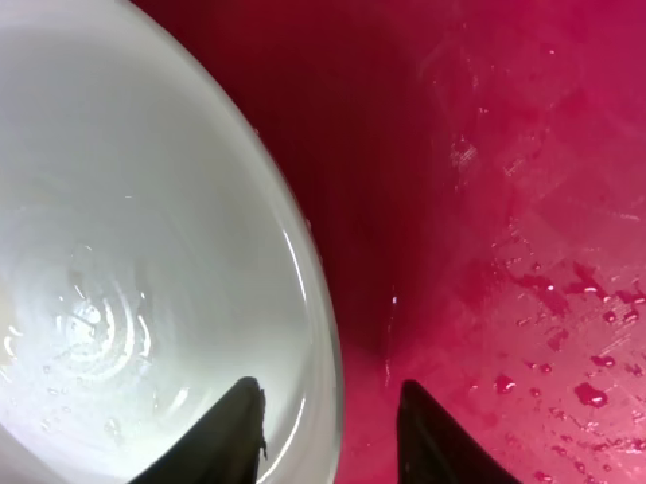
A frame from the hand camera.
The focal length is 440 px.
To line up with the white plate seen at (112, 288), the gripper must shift left.
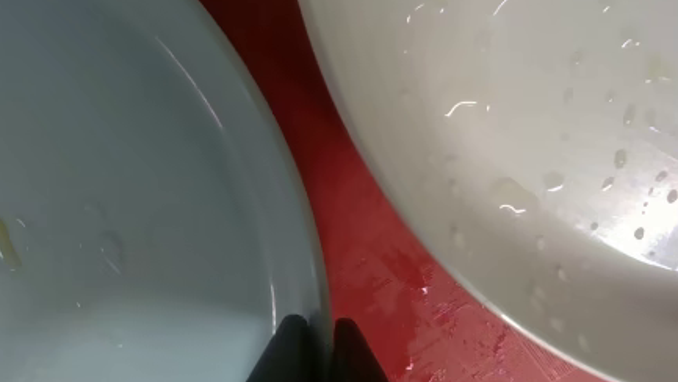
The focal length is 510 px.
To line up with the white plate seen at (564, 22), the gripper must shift right.
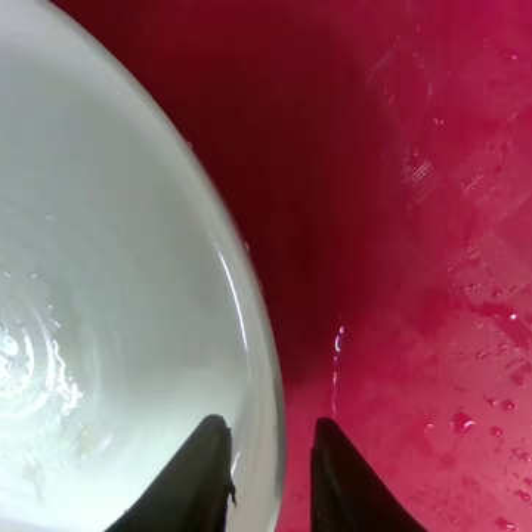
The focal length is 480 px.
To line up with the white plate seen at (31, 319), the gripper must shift left.
